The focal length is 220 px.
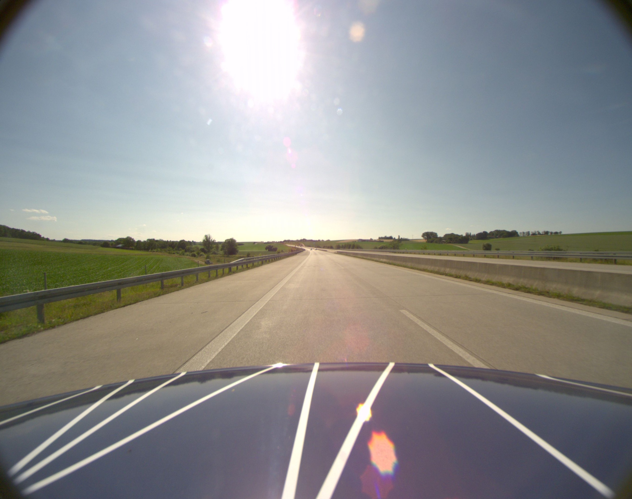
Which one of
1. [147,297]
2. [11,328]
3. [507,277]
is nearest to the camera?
[11,328]

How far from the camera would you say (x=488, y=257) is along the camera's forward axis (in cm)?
2725

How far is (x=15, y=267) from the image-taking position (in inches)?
2636

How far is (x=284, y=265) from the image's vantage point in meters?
23.3

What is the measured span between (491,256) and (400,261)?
63.9 feet

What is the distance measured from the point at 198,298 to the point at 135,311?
1924 millimetres

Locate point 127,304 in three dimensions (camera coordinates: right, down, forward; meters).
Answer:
(-5.96, 1.66, 6.98)

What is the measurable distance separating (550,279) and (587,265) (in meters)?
16.2

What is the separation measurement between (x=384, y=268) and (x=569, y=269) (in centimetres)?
1145

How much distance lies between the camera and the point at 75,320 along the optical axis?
589 cm

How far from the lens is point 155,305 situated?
7301 mm

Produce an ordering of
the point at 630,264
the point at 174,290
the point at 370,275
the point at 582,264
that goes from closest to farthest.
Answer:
the point at 174,290
the point at 370,275
the point at 630,264
the point at 582,264

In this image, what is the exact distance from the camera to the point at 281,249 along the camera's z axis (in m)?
78.5

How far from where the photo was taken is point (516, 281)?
7.54 metres

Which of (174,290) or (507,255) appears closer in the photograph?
(174,290)

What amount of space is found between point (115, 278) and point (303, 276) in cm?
6151

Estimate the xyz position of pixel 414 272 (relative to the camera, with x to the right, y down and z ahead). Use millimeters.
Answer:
(6009, 1270, 13652)

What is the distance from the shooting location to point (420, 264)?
14565 millimetres

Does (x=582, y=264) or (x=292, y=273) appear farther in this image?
(x=582, y=264)

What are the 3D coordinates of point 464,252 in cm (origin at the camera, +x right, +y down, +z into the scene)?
(2084, 11, 3145)

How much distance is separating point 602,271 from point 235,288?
20.1 m

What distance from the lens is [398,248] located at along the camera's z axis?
63.7 metres

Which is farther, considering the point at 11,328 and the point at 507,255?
the point at 507,255
